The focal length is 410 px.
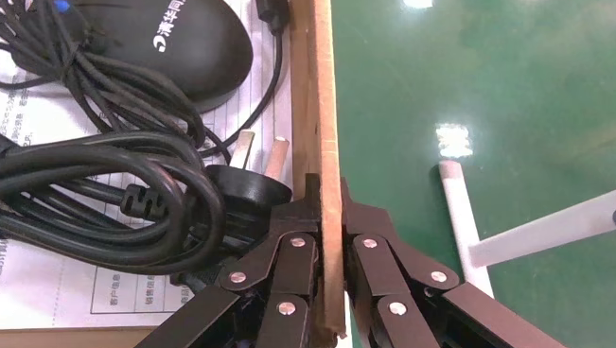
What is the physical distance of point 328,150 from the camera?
0.432 feet

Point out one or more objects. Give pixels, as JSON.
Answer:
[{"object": "black wired mouse", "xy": [149, 36]}, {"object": "bundled black cable", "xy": [62, 191]}]

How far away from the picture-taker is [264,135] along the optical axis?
0.220 metres

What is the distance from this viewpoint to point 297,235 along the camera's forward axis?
12.2 centimetres

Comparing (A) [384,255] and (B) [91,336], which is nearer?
(A) [384,255]

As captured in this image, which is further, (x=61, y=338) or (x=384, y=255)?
(x=61, y=338)

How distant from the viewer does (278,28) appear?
0.236m

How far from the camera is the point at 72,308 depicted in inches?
7.07

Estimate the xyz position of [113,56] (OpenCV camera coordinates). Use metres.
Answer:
(-0.090, -0.055, 0.191)

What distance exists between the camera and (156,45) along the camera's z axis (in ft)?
0.626

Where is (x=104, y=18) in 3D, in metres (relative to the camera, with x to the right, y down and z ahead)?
(-0.096, -0.073, 0.194)

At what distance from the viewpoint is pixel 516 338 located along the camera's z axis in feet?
0.260

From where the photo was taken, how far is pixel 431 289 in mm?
96

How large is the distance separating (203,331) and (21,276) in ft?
0.483

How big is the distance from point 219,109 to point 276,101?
0.104ft

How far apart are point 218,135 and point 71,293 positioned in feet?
0.333

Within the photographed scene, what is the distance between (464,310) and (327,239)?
0.149 feet

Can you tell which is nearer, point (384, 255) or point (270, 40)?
point (384, 255)
